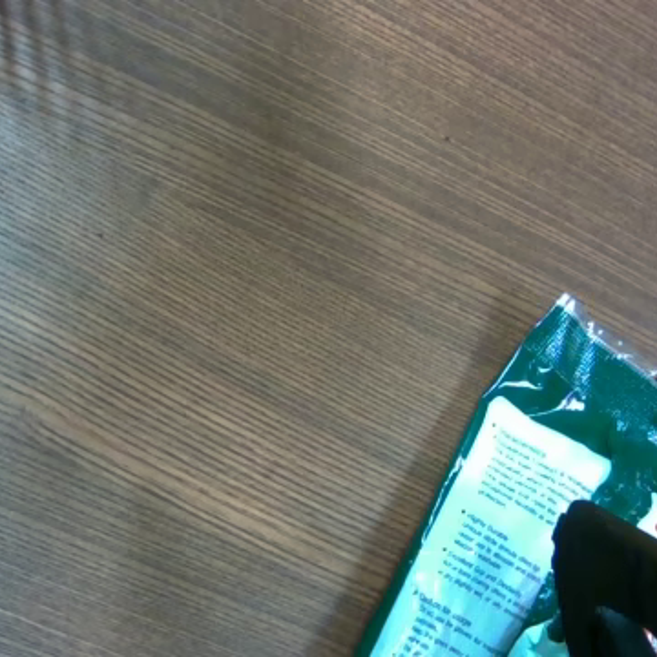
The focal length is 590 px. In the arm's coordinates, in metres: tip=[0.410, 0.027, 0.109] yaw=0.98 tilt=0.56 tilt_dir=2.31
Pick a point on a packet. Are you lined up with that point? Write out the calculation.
Packet: at (592, 429)
Spot straight below the gripper: (194, 451)
Gap right in the image ≈ 0.150 m
Gap up in the image ≈ 0.008 m
Image right, in the arm's axes = (cos(yaw), sin(yaw)) = (cos(0.98), sin(0.98)) = (0.557, 0.830)
Image up, in the arm's axes = (-sin(yaw), cos(yaw)) = (-0.830, 0.557)
Move = gap right × image right + gap up × image up = 0.150 × (0.557, 0.830) + 0.008 × (-0.830, 0.557) = (0.077, 0.129) m
New position = tip + move = (0.410, 0.027) + (0.077, 0.129) = (0.487, 0.156) m
Distance to move = √(0.077² + 0.129²) = 0.150 m
Lined up (within 0.02 m)? 0.150 ≥ 0.02, so no
